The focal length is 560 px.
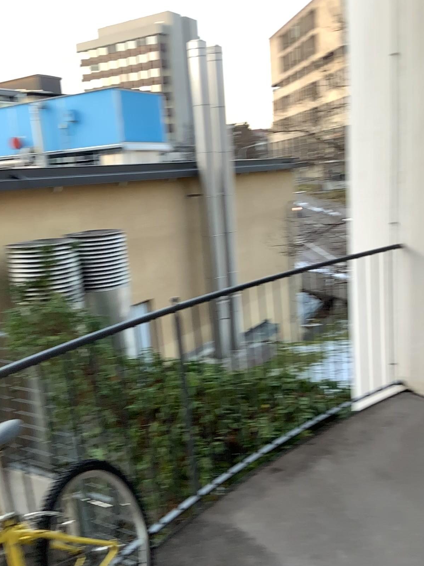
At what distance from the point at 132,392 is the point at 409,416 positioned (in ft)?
6.35

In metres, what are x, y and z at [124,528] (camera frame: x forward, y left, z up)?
(2.18, 0.34, -0.95)

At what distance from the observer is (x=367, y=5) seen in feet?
12.7

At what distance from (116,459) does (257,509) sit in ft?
2.67

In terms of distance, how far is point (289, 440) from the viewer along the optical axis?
10.7 ft

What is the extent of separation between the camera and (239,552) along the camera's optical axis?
7.83ft

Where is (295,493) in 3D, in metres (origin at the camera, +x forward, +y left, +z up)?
(2.77, -0.41, -1.04)

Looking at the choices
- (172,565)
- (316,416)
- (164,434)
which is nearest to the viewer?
(172,565)

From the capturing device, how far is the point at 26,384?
1.97 m

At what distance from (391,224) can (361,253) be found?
34 centimetres

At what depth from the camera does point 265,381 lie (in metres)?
3.14

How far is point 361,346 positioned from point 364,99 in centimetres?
181

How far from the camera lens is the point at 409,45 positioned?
3.49m

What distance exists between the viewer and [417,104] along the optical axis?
3.50m

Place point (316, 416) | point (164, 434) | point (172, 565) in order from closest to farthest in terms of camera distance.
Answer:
point (172, 565)
point (164, 434)
point (316, 416)

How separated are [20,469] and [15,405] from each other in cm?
21

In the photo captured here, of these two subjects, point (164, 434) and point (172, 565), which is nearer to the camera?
point (172, 565)

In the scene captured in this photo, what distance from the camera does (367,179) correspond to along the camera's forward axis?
13.1ft

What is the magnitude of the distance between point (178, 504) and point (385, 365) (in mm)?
2110

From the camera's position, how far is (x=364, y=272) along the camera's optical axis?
13.8 ft

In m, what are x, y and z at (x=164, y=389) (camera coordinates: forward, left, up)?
(2.57, 0.22, -0.49)
